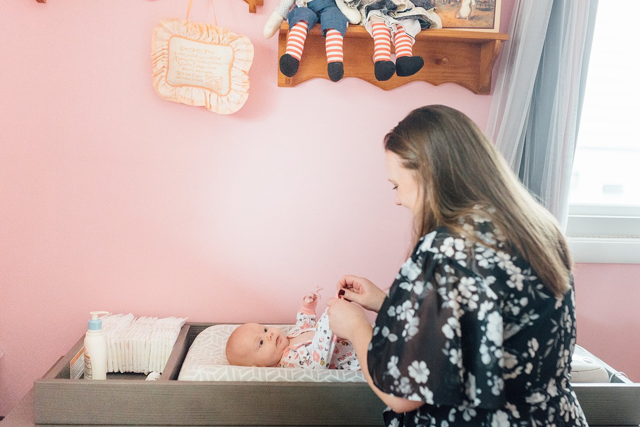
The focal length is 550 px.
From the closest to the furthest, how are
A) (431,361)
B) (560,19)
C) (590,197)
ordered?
(431,361) < (560,19) < (590,197)

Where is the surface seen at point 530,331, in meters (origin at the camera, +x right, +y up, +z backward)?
(0.42, -0.23, -1.08)

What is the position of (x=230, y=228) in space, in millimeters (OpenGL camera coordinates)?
(-326, -56, -2015)

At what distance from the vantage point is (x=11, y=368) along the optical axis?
1.99 metres

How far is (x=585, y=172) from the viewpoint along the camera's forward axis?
2.22 meters

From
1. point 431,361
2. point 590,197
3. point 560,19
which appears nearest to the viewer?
point 431,361

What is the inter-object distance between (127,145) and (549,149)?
4.73 ft

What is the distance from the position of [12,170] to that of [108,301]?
560 mm

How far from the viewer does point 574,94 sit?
180 centimetres

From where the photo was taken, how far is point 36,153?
1.92 metres

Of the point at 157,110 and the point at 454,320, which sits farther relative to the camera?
the point at 157,110

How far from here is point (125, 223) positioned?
1977 millimetres

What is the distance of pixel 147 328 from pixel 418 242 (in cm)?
113

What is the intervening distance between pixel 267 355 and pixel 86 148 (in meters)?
0.96

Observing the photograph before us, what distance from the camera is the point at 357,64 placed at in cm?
195

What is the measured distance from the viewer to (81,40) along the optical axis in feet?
6.20

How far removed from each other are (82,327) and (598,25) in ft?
7.45

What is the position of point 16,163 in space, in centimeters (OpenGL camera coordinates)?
(-105, 17, -192)

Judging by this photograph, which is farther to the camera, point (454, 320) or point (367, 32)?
point (367, 32)

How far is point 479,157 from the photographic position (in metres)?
1.16

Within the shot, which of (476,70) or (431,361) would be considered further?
(476,70)

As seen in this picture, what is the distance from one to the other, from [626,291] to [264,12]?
1749 millimetres

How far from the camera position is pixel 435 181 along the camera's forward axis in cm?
116
